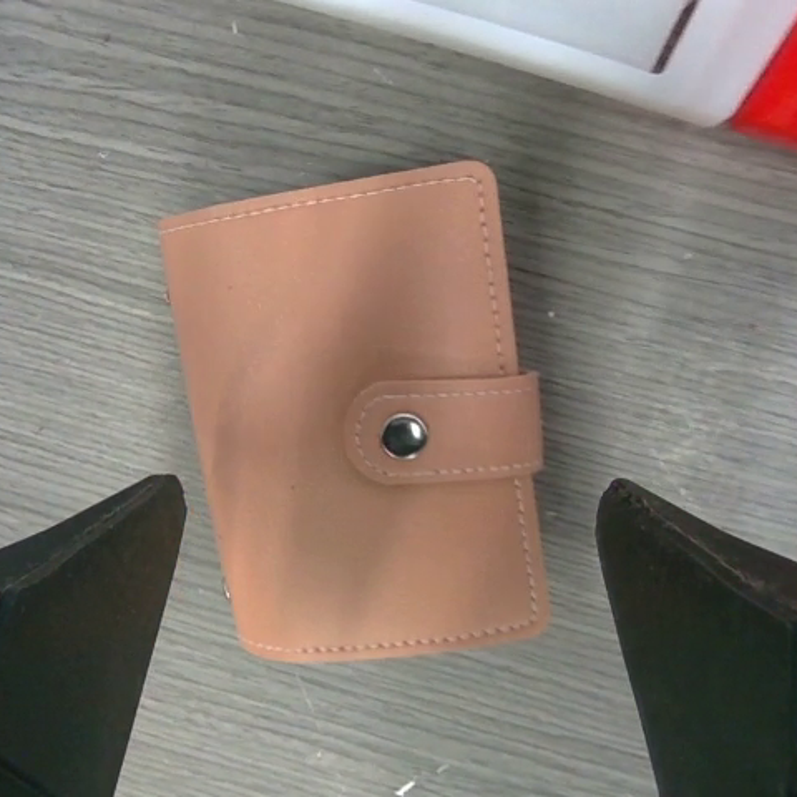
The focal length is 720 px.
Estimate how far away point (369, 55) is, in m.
0.159
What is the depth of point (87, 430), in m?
0.185
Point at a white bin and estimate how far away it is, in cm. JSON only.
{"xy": [673, 57], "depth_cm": 12.1}
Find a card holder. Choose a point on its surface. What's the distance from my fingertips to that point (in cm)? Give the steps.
Where the fingertips would meet: pixel (383, 494), depth ≈ 14.9 cm
Card holder: pixel (364, 397), depth ≈ 14.6 cm
Forward = object depth - fingertip depth = 14.6 - 14.9 = -0.3 cm
Right of the fingertips ≈ -0.4 cm
Down from the fingertips ≈ -2.0 cm
Distance = √(forward² + right² + down²) = √((-0.3)² + (-0.4)² + (-2.0)²) = 2.1 cm
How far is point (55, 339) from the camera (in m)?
0.180
